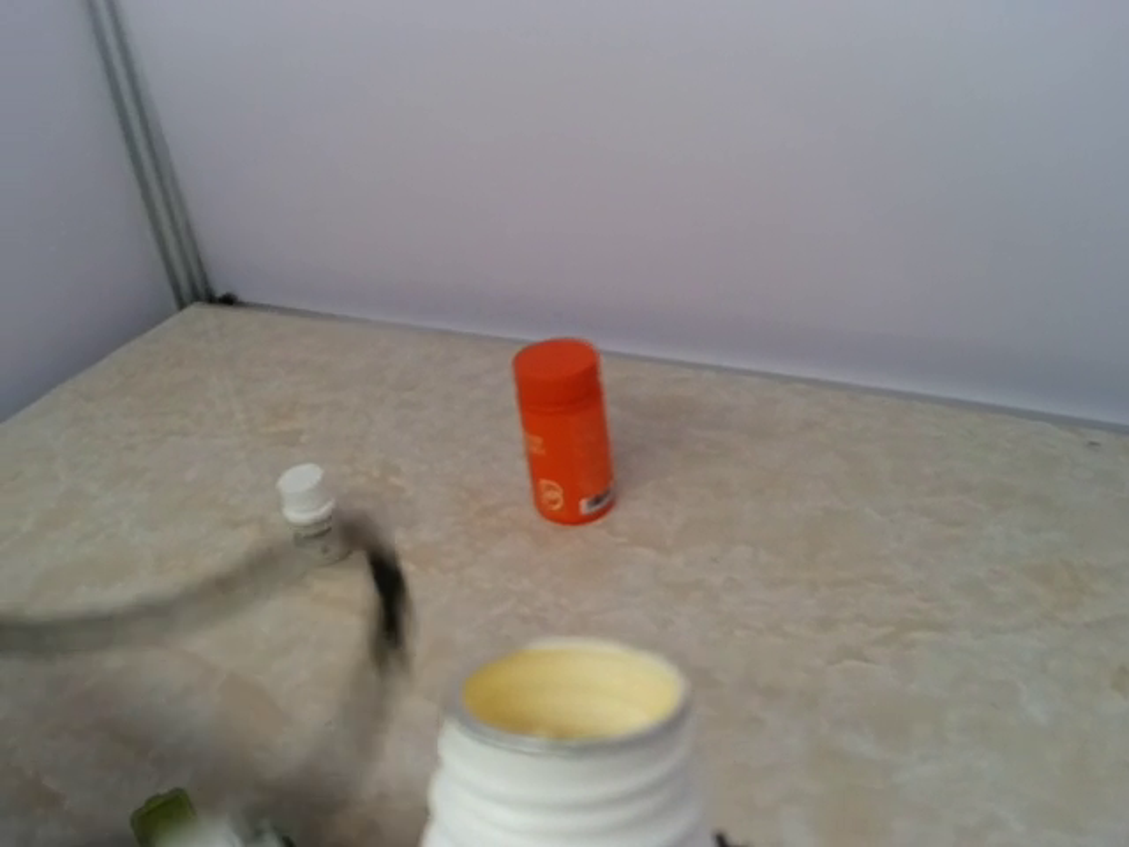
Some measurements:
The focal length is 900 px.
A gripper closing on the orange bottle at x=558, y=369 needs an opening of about 48 millimetres.
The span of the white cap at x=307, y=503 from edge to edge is 27 millimetres.
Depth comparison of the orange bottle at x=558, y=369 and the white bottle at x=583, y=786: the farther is the orange bottle.
